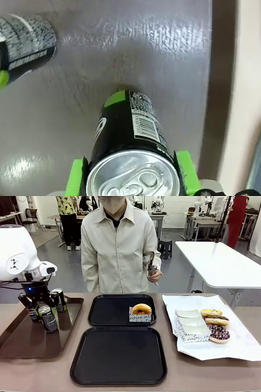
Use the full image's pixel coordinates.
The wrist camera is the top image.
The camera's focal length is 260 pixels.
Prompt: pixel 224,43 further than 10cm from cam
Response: yes

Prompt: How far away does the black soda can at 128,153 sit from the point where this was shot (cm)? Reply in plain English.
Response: In camera coordinates, the black soda can at 128,153 has a depth of 11.9cm.

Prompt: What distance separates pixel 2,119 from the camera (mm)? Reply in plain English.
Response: The estimated depth of pixel 2,119 from the camera is 263mm.

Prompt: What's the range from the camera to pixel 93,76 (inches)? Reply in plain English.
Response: The depth of pixel 93,76 is 9.8in.

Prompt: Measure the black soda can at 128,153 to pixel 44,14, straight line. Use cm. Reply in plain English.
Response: A string stretched from the black soda can at 128,153 to pixel 44,14 would measure 17.3cm.

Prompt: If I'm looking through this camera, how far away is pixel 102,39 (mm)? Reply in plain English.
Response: The distance between the lens and pixel 102,39 is 238mm.

